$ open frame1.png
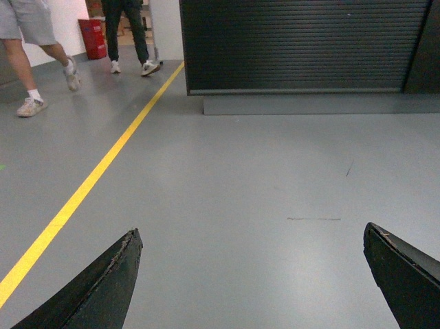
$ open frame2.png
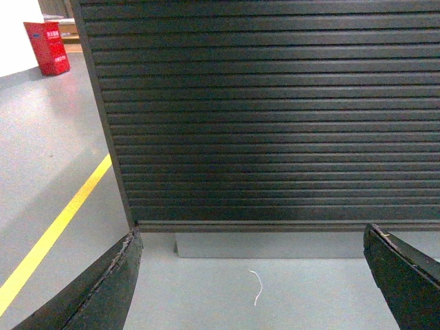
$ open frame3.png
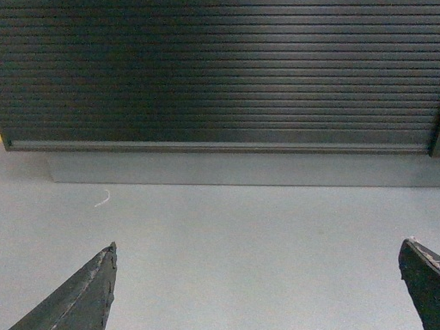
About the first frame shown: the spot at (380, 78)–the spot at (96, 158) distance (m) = 1.7
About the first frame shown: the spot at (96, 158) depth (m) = 1.3
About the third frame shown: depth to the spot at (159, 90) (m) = 1.0
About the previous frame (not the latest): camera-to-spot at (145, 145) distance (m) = 0.6
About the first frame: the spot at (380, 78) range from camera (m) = 1.6
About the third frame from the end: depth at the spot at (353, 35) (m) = 1.5
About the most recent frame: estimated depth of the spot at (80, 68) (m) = 1.0
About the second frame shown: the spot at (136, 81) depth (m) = 0.5
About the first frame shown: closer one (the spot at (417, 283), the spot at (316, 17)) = spot at (417, 283)
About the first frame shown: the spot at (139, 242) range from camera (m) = 0.1
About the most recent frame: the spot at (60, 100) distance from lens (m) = 1.0
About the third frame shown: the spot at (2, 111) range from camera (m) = 1.1
